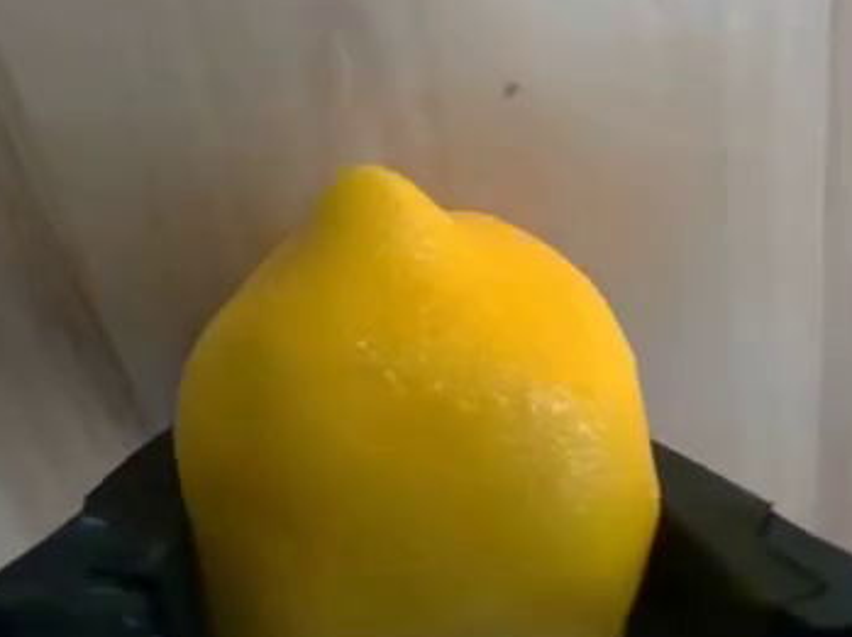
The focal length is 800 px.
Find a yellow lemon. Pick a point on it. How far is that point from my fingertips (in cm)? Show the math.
Where the fingertips would meet: at (413, 446), depth ~ 10.9 cm
Yellow lemon: at (416, 447), depth ~ 6.6 cm
Forward = object depth - fingertip depth = 6.6 - 10.9 = -4.3 cm
Right of the fingertips ~ -0.4 cm
Down from the fingertips ~ -0.7 cm
Total distance = sqrt(forward**2 + right**2 + down**2) = sqrt((-4.3)**2 + (-0.4)**2 + (-0.7)**2) = 4.4 cm
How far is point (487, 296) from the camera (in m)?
0.070
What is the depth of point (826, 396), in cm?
11.4
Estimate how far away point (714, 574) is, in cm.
6.7
